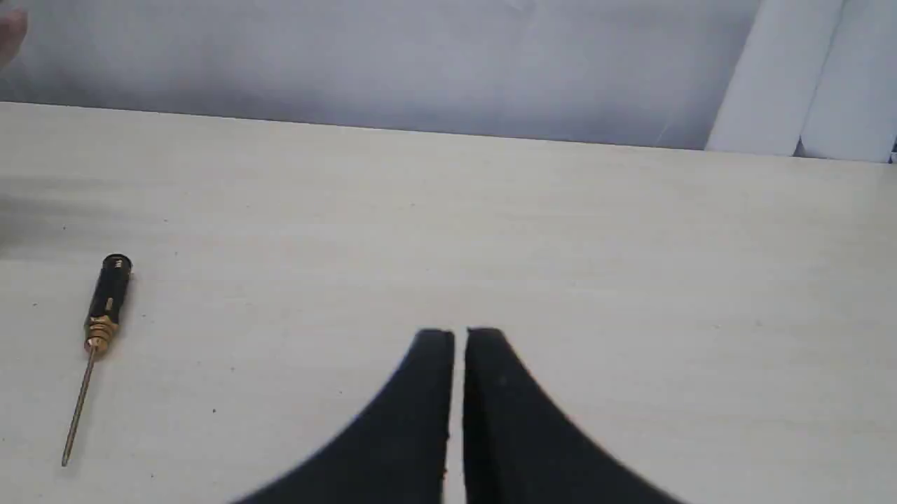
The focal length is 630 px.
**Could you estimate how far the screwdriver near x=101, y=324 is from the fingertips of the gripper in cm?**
About 32.6cm.

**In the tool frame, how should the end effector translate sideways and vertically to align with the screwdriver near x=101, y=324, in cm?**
20.9cm to the left, then 11.6cm down.

